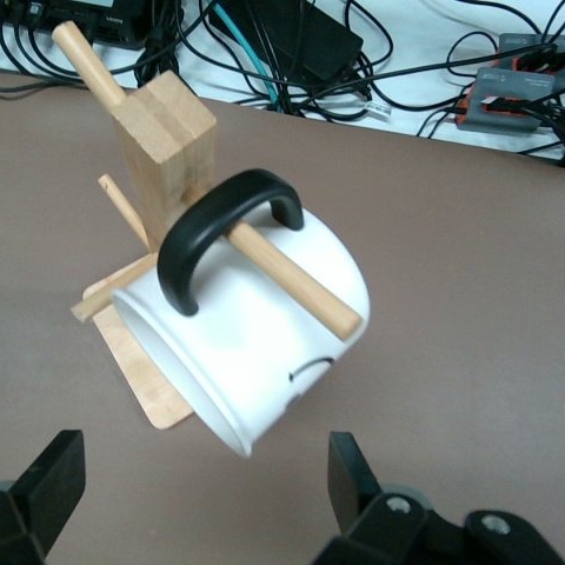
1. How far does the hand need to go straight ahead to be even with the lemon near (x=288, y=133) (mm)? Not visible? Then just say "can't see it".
can't see it
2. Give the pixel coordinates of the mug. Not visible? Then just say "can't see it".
(x=254, y=334)
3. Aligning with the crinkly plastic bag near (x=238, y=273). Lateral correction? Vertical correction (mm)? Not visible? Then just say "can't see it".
can't see it
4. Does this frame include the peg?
Yes.
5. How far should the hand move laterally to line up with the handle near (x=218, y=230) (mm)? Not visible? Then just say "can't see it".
5 millimeters right.
